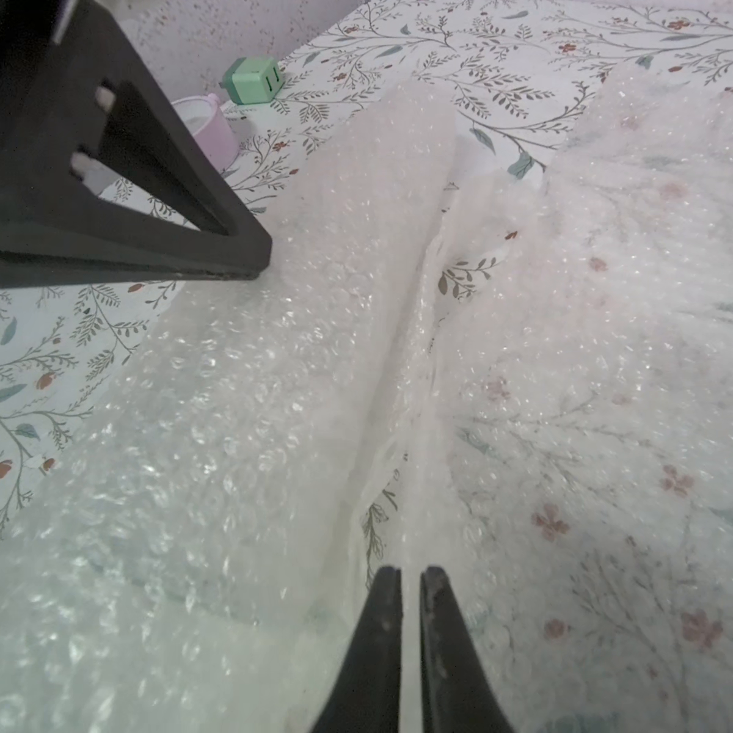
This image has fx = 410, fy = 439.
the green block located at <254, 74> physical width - 58 mm
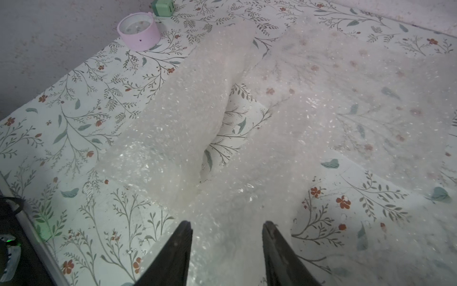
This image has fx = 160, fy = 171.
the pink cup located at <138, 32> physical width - 80 mm
